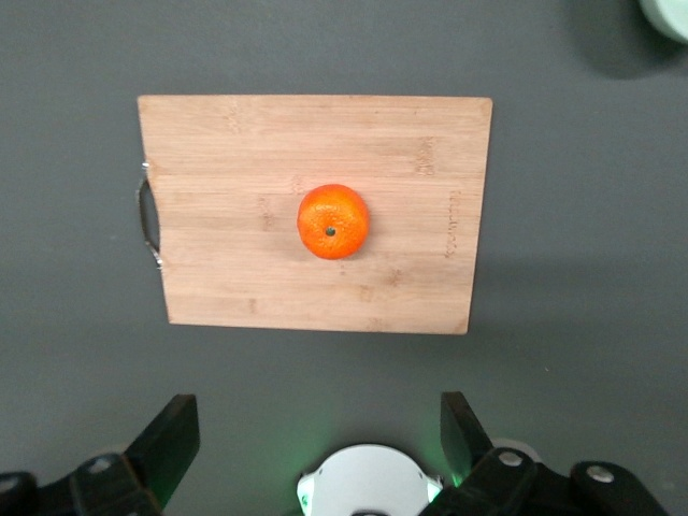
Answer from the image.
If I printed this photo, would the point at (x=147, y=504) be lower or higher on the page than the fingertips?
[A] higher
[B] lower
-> [B] lower
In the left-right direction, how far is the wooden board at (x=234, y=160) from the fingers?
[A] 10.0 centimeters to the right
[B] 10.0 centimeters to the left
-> [B] 10.0 centimeters to the left
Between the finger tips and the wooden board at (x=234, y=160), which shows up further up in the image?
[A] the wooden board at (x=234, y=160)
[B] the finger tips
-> [A] the wooden board at (x=234, y=160)
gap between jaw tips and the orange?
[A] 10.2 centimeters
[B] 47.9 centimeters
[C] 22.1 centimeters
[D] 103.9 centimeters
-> [C] 22.1 centimeters
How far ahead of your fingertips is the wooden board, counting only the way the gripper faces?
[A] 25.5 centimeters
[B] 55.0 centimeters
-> [A] 25.5 centimeters
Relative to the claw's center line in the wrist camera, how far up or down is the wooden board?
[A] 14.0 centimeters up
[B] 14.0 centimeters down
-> [A] 14.0 centimeters up
